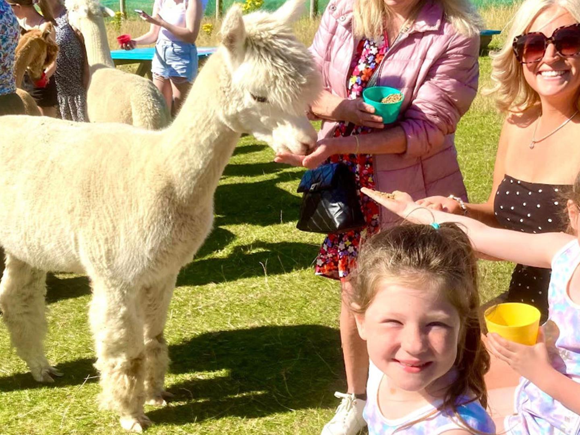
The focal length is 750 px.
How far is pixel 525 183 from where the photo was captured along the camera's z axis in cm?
255

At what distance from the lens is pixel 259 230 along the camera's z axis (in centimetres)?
589

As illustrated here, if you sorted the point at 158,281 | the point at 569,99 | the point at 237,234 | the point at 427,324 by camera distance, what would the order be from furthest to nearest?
the point at 237,234 → the point at 158,281 → the point at 569,99 → the point at 427,324

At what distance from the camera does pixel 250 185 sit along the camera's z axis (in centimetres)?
715

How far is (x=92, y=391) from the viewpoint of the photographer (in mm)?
3653

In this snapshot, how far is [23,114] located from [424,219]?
2.76 meters

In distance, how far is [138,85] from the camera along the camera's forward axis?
4.95 m

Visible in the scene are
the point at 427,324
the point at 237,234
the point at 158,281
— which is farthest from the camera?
the point at 237,234

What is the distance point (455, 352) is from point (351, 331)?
1379 millimetres

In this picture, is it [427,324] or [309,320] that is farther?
[309,320]

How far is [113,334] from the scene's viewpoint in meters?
3.02

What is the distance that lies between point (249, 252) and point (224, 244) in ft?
0.98

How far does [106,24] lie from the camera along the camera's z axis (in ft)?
45.8

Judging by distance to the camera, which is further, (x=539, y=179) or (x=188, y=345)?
(x=188, y=345)

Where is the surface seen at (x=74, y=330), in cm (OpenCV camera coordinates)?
(-123, 65, 432)

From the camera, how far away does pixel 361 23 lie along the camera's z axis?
2771mm

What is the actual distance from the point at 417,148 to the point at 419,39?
1.30ft

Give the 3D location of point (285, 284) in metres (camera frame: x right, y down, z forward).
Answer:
(-0.03, 0.43, 4.83)

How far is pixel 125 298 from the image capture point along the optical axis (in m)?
3.00

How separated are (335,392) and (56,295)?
7.48 feet

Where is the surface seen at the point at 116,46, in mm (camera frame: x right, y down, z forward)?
(-2839, -2795, 12320)

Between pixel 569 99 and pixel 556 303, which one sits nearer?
pixel 556 303

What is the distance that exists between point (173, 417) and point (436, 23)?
2057 mm
